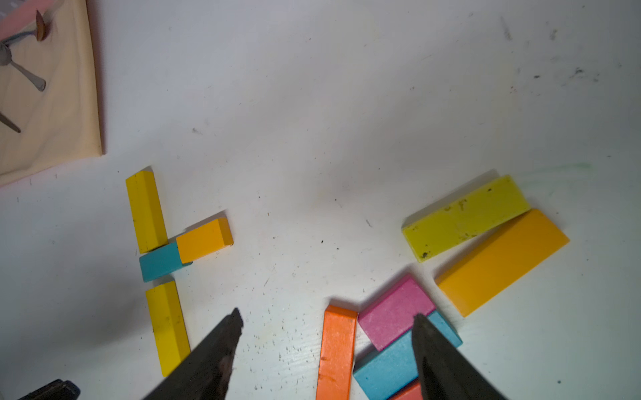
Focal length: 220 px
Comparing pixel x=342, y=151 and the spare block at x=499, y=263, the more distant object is pixel x=342, y=151.
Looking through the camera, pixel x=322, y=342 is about 20.5 cm away.
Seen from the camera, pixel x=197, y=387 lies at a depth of 6.6 cm.
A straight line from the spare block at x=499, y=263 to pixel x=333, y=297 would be 13.8 cm long.
